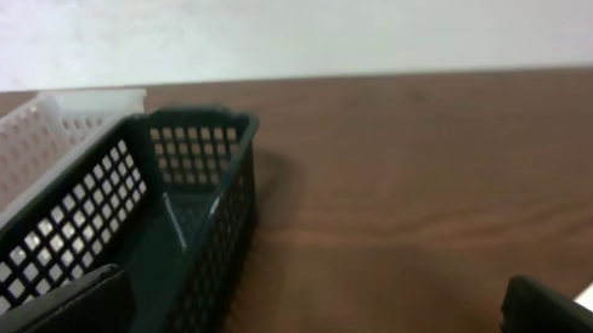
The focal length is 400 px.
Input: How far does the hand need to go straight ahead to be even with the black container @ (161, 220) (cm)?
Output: 23.3 centimetres
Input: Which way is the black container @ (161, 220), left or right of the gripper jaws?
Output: left
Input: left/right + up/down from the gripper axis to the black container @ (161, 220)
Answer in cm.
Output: left by 14.3 centimetres, then down by 13.2 centimetres
